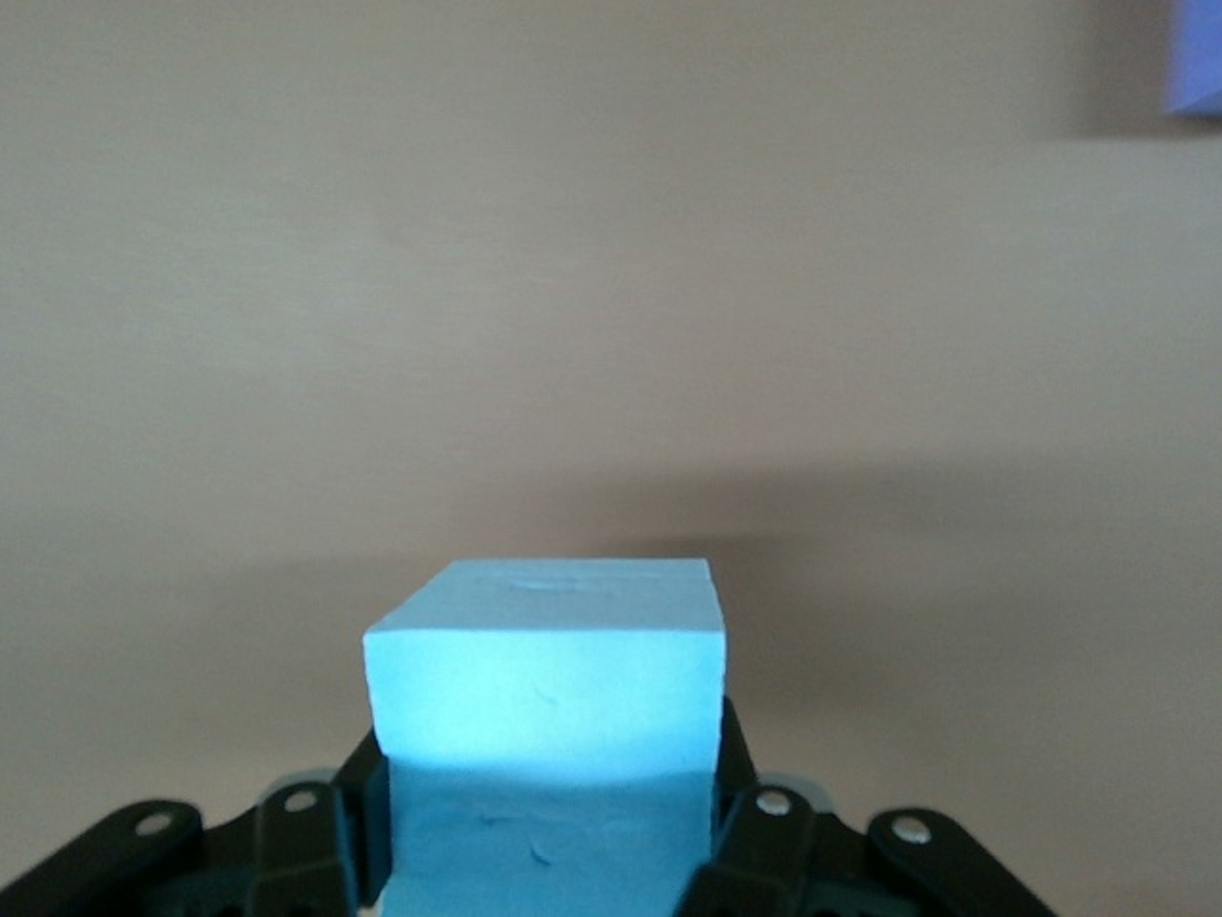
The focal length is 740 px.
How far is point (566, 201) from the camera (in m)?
0.284
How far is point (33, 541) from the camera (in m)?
0.295
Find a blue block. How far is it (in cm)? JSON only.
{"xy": [1194, 94], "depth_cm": 27.7}
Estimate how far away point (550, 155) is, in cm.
28.2
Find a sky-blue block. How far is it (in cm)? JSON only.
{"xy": [545, 692], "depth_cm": 11.9}
